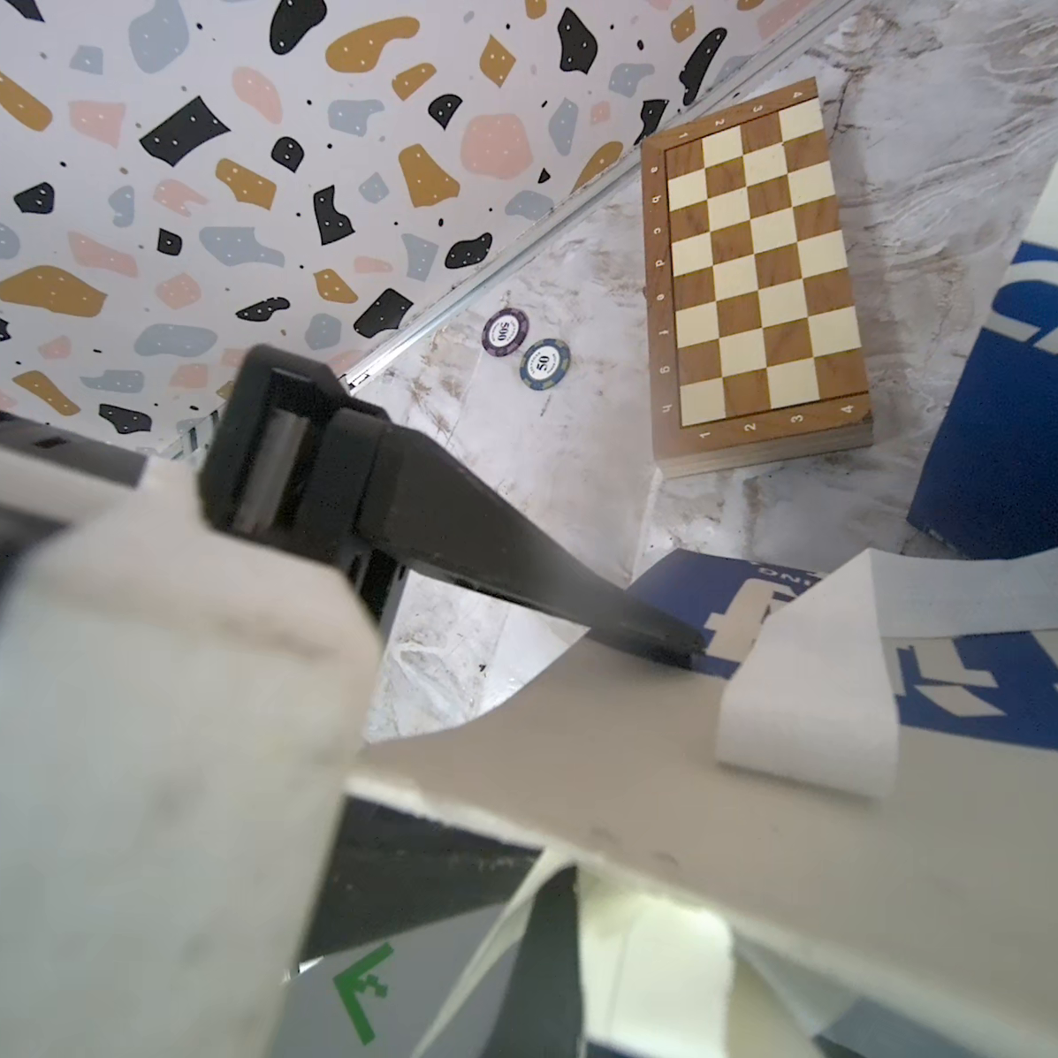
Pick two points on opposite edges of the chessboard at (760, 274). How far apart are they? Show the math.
Physical size: about 12.0 cm
Opposite edges: (646, 293), (847, 261)
Apparent size = sqrt((847 - 646)^2 + (293 - 261)^2) = 204 px
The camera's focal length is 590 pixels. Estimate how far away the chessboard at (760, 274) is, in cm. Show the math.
Distance = focal length * physical size / apparent size = 590 * 12.0 / 204 = 34.7 cm
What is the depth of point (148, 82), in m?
0.381
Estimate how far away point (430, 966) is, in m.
0.177
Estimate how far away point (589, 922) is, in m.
0.074
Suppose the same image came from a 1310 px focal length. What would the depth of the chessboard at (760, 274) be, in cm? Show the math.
Distance = focal length * physical size / apparent size = 1310 * 12.0 / 204 = 77.1 cm
